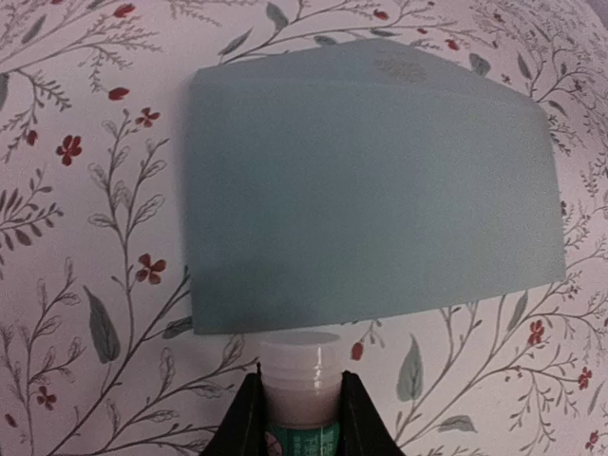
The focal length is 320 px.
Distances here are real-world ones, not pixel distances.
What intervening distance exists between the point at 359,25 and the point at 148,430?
252mm

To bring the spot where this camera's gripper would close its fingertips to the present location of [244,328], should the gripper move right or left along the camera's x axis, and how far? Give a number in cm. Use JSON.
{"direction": "left", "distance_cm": 2.4}

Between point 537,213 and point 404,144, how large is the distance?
0.332 feet

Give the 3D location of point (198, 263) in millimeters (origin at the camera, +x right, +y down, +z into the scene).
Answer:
(-44, 17, 132)

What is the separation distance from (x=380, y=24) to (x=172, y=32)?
133 mm

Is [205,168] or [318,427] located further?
[205,168]

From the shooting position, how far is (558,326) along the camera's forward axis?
15.2 centimetres

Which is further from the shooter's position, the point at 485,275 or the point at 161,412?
the point at 485,275

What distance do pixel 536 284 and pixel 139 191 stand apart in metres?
0.221

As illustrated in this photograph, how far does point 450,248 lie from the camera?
0.498ft

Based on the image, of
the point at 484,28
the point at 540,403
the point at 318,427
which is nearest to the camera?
the point at 318,427

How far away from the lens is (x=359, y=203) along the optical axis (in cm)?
14.9

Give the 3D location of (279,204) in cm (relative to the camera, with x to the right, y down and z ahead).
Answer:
(-0.9, -0.9, 14.4)

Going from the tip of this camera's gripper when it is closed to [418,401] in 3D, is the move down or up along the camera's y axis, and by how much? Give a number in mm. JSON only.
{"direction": "down", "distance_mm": 32}

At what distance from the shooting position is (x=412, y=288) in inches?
5.66

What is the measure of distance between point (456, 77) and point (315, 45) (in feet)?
0.312

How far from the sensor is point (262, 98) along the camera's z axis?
15.5 centimetres

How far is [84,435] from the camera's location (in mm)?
104

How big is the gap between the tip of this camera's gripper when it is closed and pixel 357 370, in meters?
0.047

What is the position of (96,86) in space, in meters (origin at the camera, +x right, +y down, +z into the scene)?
(-0.114, -0.076, 0.145)

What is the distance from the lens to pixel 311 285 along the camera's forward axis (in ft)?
0.450

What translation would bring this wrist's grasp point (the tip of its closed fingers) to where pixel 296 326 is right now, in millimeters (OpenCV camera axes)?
(-2, -9, 39)

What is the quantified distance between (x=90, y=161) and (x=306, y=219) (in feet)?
0.362

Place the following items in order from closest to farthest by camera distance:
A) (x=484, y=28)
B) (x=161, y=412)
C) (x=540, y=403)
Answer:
(x=161, y=412)
(x=540, y=403)
(x=484, y=28)

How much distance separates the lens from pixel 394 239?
0.148 metres

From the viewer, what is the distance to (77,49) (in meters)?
0.149

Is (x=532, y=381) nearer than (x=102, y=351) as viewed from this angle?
No
